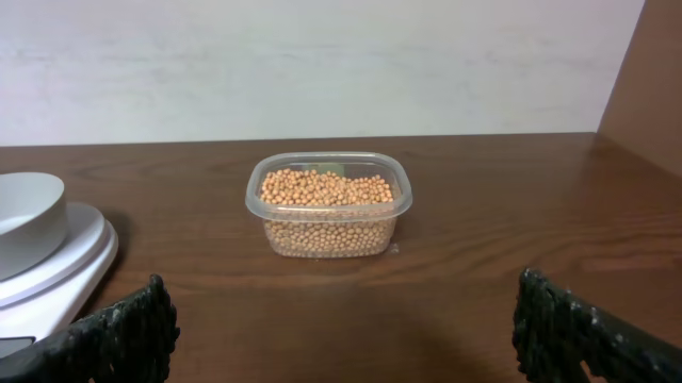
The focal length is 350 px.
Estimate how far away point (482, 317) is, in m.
0.292
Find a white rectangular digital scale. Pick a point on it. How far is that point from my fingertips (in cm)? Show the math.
Where the fingertips would meet: pixel (336, 316), depth ≈ 9.5 cm
White rectangular digital scale: pixel (46, 293), depth ≈ 28.1 cm
Forward = object depth - fingertip depth = 28.1 - 9.5 = 18.6 cm
Right of the fingertips ≈ -23.9 cm
Down from the fingertips ≈ 5.0 cm
Straight-line distance = √(forward² + right² + down²) = √(18.6² + (-23.9)² + 5.0²) = 30.7 cm
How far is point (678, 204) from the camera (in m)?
0.439
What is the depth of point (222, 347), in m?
0.269
